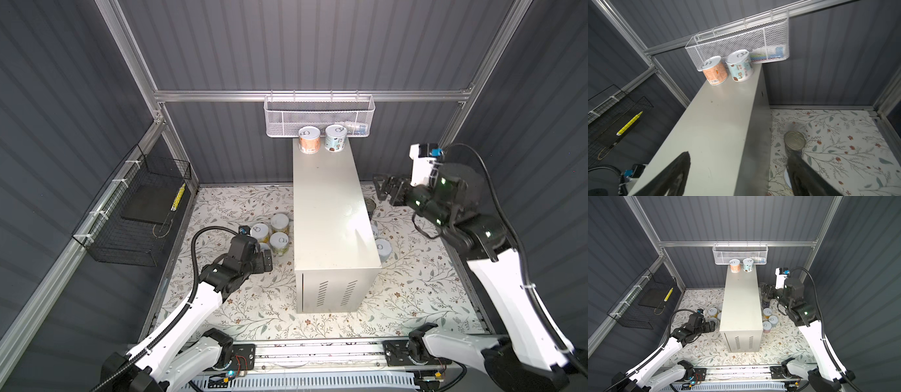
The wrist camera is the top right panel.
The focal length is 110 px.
The side of the gripper that the dark can located at column 794, row 140 is on is the right.
Measured along the approach axis, the fingertips are short of the dark can located at column 794, row 140 by 23.3 cm.
